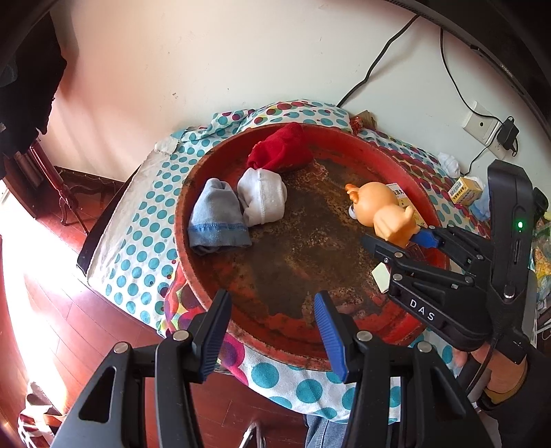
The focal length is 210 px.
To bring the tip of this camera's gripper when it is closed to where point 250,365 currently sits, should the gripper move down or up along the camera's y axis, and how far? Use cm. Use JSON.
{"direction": "down", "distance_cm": 7.6}

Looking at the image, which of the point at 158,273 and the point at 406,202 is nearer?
the point at 406,202

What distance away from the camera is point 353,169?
30.2 centimetres

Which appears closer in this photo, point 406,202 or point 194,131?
point 406,202

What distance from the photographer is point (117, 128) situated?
0.592 m

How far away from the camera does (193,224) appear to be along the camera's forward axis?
0.185 meters

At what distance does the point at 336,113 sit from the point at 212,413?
97.1 cm

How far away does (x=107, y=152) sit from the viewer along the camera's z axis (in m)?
0.732

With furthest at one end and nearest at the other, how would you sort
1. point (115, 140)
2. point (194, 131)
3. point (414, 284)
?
1. point (115, 140)
2. point (194, 131)
3. point (414, 284)

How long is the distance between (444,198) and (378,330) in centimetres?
30.7

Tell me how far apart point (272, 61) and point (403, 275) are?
18.29 inches

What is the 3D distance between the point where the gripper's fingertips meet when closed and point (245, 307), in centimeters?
6.7

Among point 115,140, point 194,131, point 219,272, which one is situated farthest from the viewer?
point 115,140

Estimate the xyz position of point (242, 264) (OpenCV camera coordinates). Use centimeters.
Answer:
(-2.9, 2.6, 20.8)

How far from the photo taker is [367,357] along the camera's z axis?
2.40 inches

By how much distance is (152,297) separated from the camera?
0.317 metres

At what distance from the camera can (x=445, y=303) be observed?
0.093 m

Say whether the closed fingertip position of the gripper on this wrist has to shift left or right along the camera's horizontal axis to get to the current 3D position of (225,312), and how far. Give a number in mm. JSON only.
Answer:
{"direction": "left", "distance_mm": 23}

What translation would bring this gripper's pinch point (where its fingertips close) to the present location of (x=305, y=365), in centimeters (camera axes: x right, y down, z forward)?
(2.4, 5.6, 0.1)

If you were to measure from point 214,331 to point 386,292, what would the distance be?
0.193m

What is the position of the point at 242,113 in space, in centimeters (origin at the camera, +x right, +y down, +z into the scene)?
(-7.2, -29.9, 44.2)

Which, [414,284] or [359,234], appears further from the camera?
[359,234]

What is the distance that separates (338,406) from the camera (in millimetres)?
141

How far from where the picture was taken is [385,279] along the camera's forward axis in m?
0.192

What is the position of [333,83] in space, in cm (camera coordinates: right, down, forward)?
(12.9, -32.5, 34.5)

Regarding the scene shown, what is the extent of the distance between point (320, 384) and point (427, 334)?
140mm

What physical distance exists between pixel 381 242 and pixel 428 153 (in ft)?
1.364
